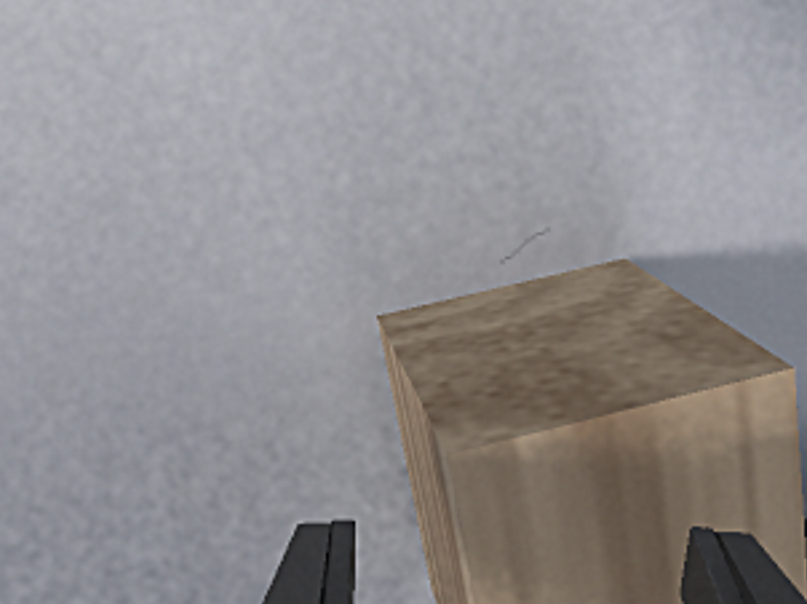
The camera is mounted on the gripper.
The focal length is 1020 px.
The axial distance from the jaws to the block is 1.4 cm.
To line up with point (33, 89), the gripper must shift left.
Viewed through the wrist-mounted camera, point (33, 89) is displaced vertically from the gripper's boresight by 2.8 cm up.
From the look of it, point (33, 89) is 11.9 cm from the camera.
